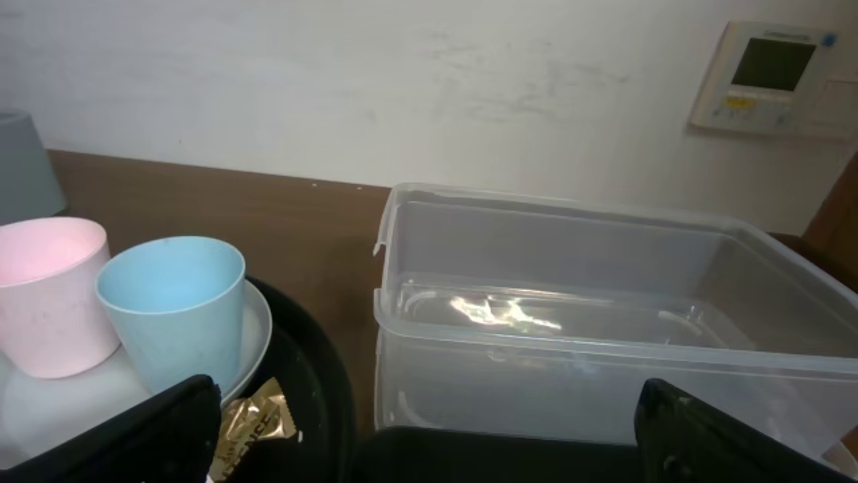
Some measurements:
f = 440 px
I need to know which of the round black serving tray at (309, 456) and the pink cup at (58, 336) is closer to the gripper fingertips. The round black serving tray.
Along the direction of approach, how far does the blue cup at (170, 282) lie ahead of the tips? 17.5 cm.
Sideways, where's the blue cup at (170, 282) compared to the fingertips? Left: 16.9 cm.
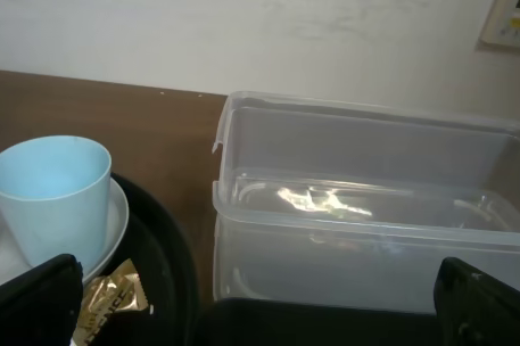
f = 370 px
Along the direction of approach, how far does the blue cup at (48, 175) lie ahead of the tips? 17.9 cm.
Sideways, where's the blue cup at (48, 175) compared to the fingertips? Left: 16.5 cm.
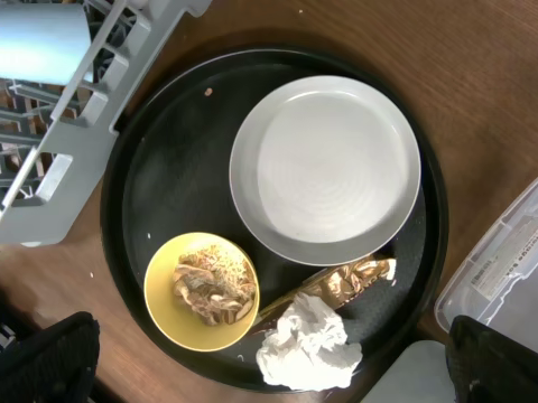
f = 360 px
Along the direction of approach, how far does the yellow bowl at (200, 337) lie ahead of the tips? 21.4 cm.
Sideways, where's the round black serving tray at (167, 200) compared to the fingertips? Left: 11.8 cm.
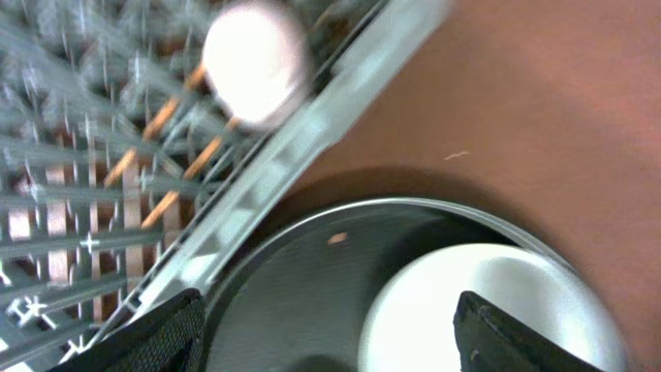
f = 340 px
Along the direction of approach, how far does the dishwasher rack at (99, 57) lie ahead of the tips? 24.9 cm.
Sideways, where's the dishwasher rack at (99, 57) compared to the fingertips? Left: 20.9 cm.
